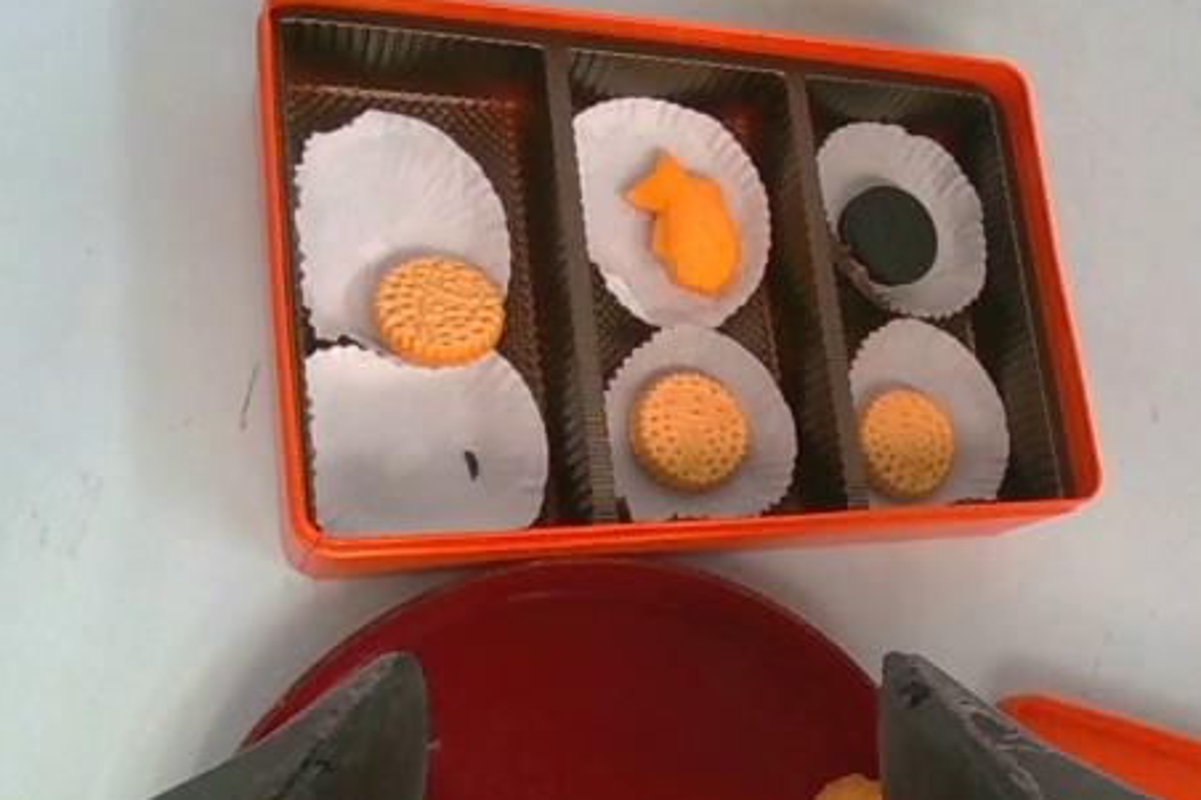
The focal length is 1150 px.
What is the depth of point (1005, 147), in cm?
50.6
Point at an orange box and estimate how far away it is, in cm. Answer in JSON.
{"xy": [495, 67], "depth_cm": 44.0}
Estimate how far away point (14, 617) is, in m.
0.372
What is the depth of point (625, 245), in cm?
47.3
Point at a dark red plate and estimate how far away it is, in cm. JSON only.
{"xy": [652, 713], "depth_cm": 44.0}
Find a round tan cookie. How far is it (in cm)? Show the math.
Pixel: (442, 312)
Edges: (373, 310), (503, 310)
Size in the image = 503 - 373 = 130 px
True size ~ 4.7 cm
Distance from the camera = focal length * true size / size in the image = 1150 * 4.7 / 130 = 41.6 cm
